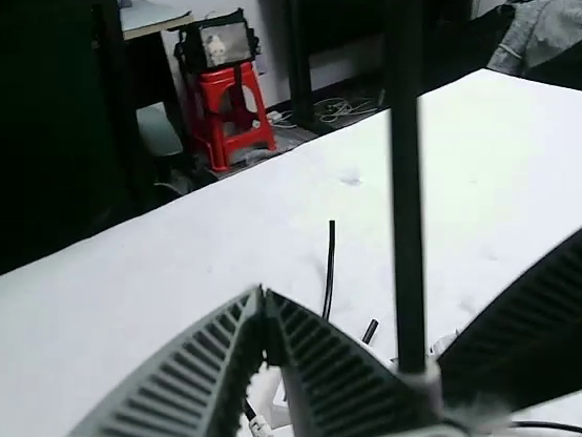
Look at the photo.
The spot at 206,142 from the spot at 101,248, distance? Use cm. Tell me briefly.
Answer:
Close to 152.2cm.
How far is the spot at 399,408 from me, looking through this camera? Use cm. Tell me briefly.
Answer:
Roughly 8.7cm.
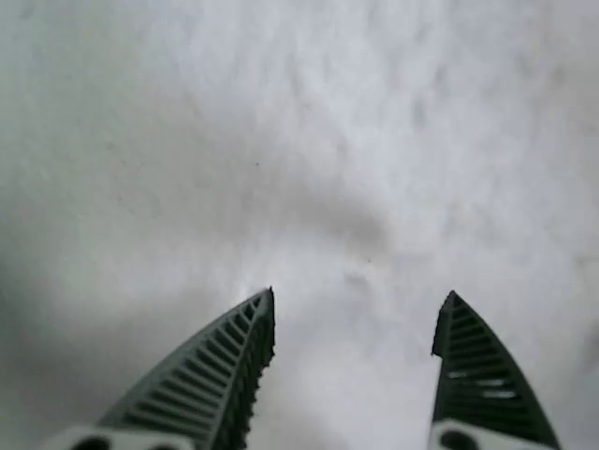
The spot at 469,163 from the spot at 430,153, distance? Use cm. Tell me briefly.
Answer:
Close to 1.3cm.
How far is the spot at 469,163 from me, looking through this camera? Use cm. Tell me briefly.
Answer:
Roughly 14.0cm.
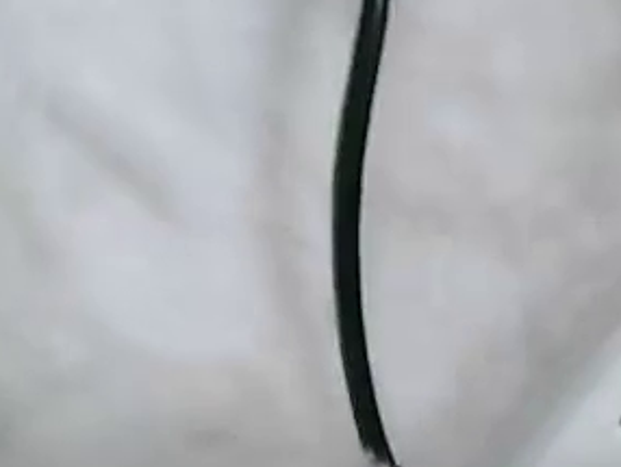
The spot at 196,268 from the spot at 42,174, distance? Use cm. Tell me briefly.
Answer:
Close to 2.6cm.
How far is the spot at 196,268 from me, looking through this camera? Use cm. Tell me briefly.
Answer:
Roughly 15.4cm.
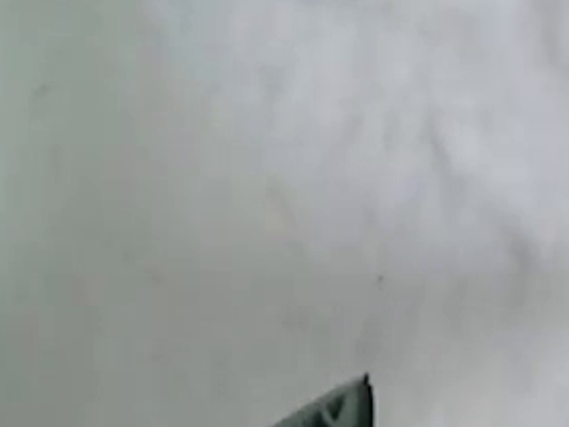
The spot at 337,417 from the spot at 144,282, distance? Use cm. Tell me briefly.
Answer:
Close to 9.3cm.
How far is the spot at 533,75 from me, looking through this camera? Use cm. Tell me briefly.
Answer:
Roughly 18.0cm.
